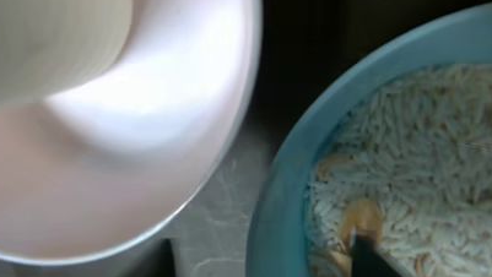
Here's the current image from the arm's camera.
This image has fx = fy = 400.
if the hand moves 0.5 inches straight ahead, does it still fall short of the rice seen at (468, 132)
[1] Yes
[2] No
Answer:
1
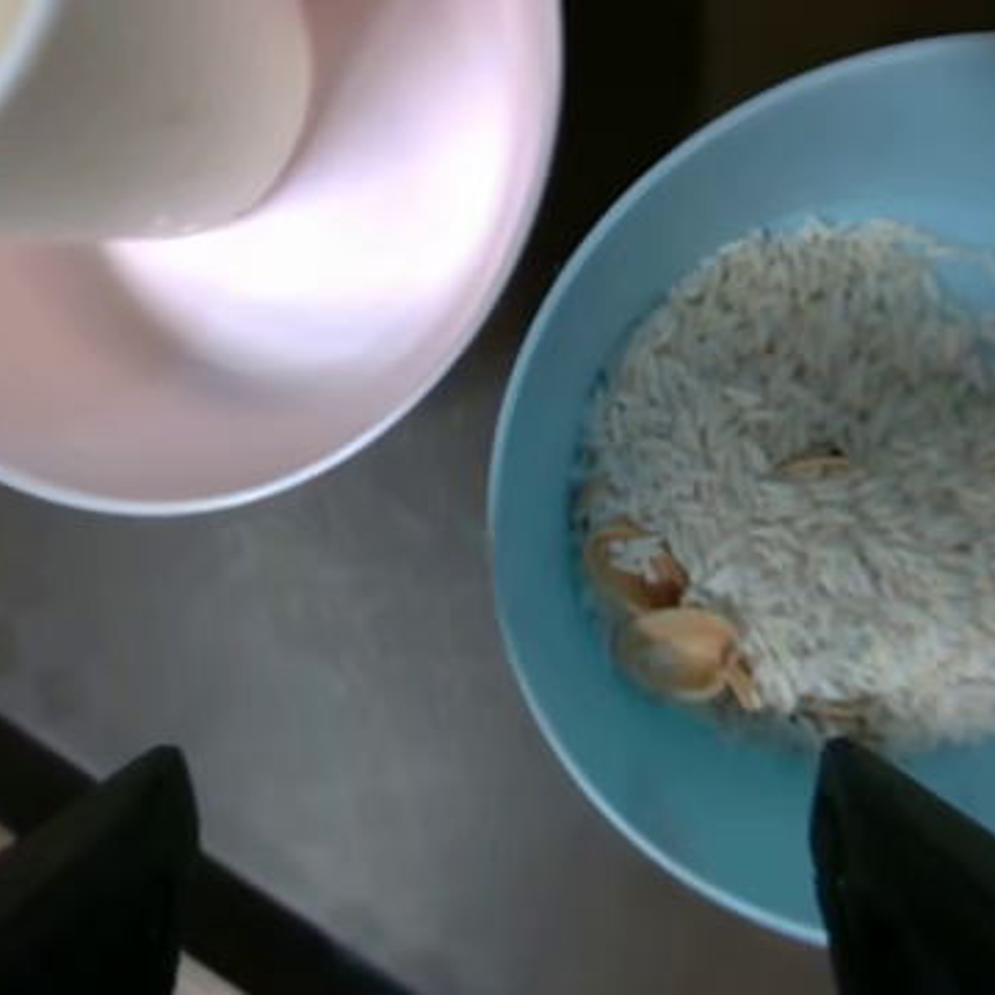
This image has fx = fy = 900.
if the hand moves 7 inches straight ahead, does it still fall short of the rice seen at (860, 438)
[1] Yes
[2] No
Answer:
2
